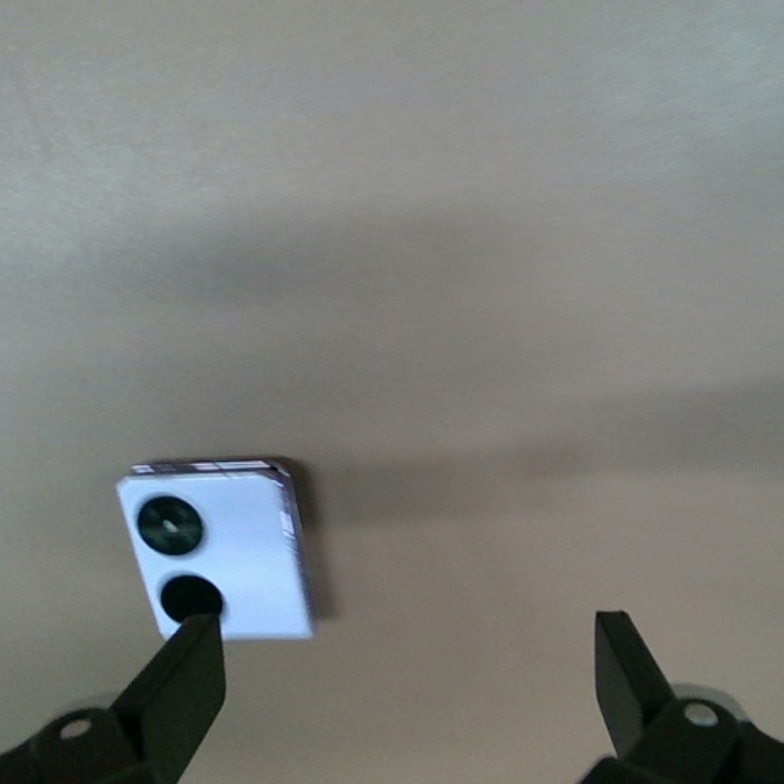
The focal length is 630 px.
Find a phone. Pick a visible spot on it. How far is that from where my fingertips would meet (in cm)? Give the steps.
Where the fingertips would meet: pixel (409, 624), depth ≈ 16.4 cm
Phone: pixel (213, 523), depth ≈ 26.5 cm
Ahead = object depth − fingertip depth = 26.5 − 16.4 = 10.1 cm
Right of the fingertips ≈ -9.0 cm
Down from the fingertips ≈ -0.5 cm
Distance = √(ahead² + right² + down²) = √(10.1² + (-9.0)² + (-0.5)²) = 13.5 cm
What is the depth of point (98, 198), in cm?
24.0
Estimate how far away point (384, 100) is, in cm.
21.9
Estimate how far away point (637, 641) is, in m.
0.13
